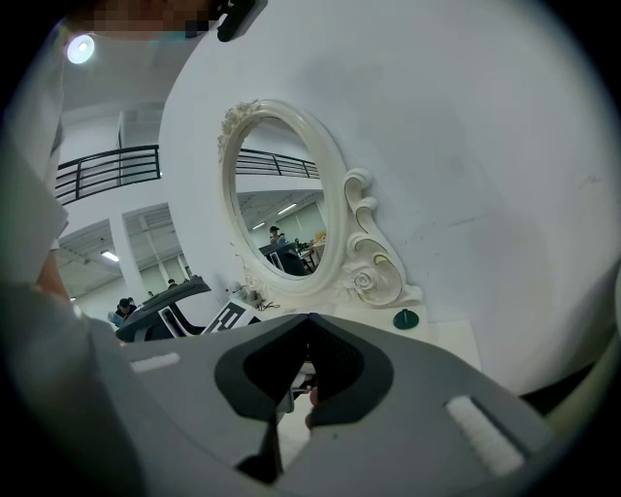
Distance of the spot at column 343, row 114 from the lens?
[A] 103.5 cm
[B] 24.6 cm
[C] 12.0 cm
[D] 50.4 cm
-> B
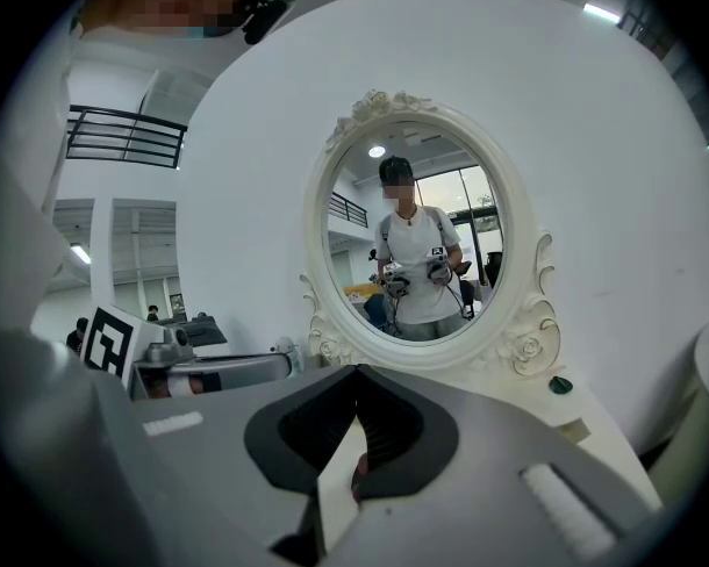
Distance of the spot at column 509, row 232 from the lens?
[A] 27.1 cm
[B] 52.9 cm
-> A
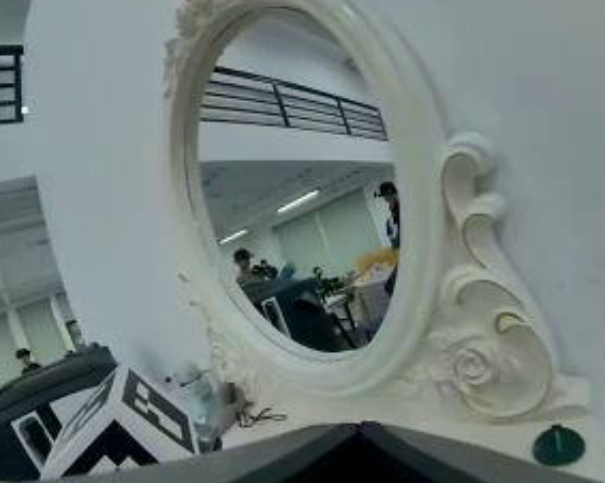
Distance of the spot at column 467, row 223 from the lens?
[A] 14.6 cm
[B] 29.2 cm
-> B
